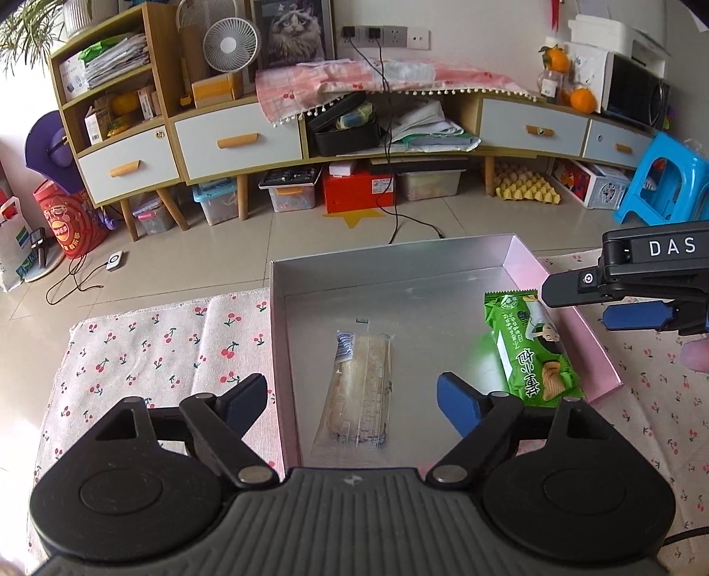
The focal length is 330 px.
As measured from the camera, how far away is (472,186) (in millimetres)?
1139

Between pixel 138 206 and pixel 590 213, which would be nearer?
pixel 138 206

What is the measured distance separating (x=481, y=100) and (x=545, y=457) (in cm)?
104.3

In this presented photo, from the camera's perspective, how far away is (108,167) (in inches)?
30.63

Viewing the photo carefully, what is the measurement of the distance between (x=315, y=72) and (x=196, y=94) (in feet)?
1.129

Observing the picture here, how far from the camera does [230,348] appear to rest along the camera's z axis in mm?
278

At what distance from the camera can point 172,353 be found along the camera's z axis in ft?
0.908

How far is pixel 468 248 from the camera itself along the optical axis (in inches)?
12.49

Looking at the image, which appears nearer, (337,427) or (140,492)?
(140,492)

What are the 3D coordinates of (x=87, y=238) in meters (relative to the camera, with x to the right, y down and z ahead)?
(-1.046, -0.249, 0.983)

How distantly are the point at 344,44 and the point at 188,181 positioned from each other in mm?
685

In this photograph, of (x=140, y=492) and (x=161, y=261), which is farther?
(x=161, y=261)

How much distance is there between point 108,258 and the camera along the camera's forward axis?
954 mm

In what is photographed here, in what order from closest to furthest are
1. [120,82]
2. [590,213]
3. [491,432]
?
[491,432] → [120,82] → [590,213]

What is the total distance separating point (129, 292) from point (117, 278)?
0.373 ft

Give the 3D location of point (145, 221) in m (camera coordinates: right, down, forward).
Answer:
(-0.738, -0.285, 0.990)

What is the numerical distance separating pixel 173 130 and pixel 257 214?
414 millimetres

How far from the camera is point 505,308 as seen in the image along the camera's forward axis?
0.246 m

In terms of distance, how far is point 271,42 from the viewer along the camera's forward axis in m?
0.815

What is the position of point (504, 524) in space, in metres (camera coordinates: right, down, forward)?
(0.026, 0.039, 0.043)

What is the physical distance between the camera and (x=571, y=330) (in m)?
0.245

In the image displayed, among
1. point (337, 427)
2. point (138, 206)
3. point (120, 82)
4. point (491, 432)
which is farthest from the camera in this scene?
point (138, 206)

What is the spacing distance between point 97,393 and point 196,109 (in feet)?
2.673
